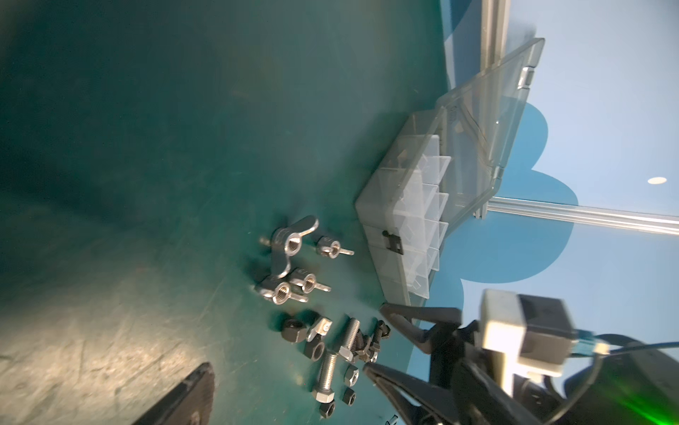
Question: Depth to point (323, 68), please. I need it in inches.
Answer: about 7.6 in

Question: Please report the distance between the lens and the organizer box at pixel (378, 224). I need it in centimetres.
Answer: about 27.0 cm

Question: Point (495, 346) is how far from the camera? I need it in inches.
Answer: about 6.4 in

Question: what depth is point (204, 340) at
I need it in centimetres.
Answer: about 15.6 cm

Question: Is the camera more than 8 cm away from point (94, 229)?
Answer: yes

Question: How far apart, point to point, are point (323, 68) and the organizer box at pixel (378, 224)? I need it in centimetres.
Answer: about 15.3 cm

